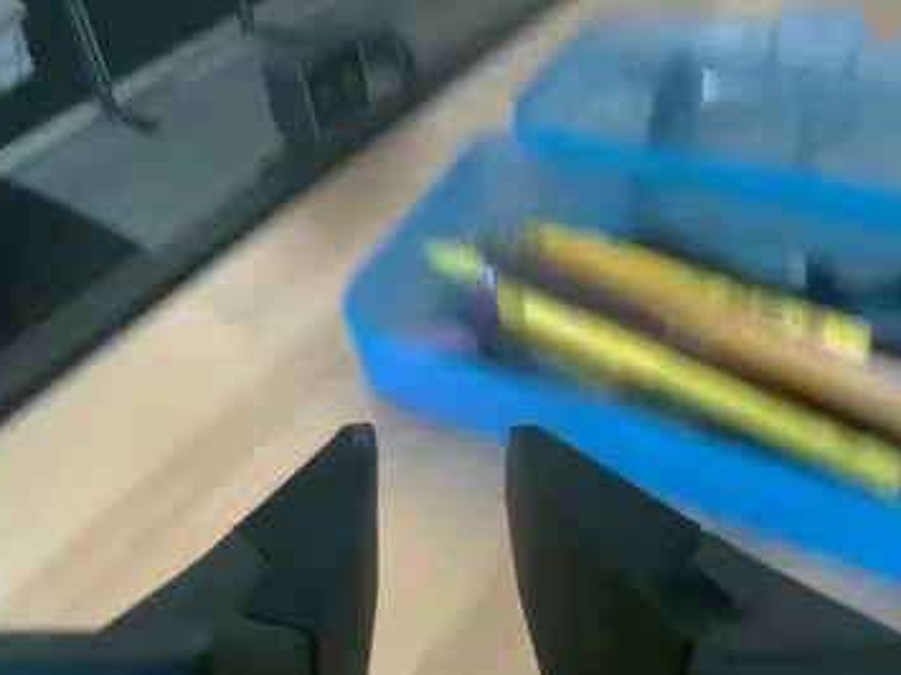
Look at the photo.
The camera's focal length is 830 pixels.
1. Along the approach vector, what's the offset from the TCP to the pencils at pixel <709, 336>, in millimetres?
160
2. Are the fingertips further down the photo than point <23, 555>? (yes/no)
no
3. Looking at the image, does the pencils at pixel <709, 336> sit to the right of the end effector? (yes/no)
yes
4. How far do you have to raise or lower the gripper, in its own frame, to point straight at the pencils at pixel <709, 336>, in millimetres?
40 down
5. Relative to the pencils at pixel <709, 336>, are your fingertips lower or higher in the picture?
lower
